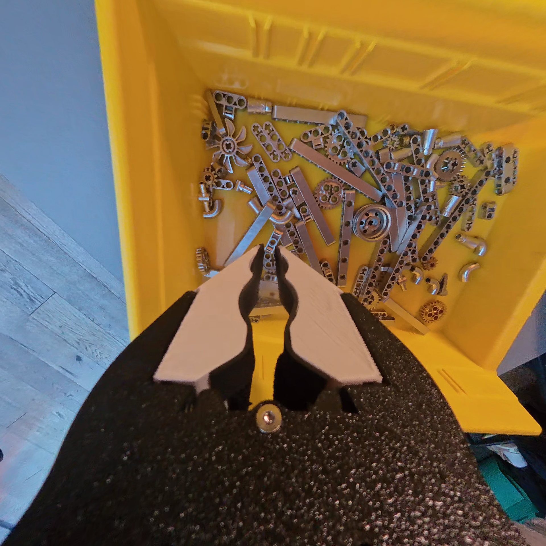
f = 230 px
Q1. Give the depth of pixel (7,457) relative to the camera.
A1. About 48.0 inches

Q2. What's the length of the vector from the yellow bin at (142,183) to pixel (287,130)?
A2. About 4.8 inches

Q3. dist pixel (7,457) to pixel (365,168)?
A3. About 82.8 inches

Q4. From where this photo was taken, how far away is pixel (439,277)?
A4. About 8.9 inches

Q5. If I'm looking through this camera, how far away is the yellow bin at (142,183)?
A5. About 4.1 inches

